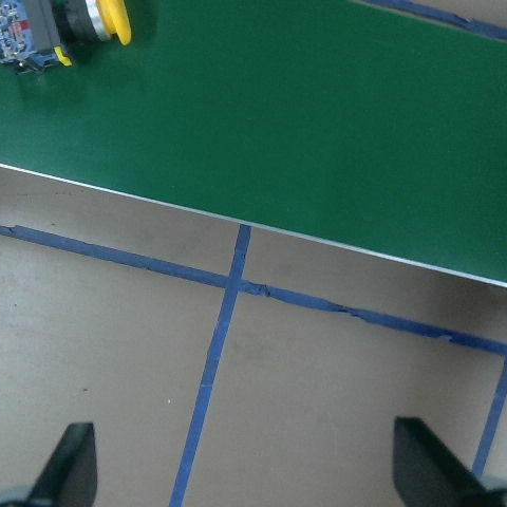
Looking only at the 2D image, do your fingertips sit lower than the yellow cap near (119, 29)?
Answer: yes
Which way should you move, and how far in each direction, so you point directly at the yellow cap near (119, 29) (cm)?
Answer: left 6.4 centimetres; up 17.7 centimetres
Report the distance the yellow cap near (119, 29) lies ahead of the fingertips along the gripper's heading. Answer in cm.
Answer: 15.8 centimetres
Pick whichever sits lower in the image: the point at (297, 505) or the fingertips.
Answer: the point at (297, 505)
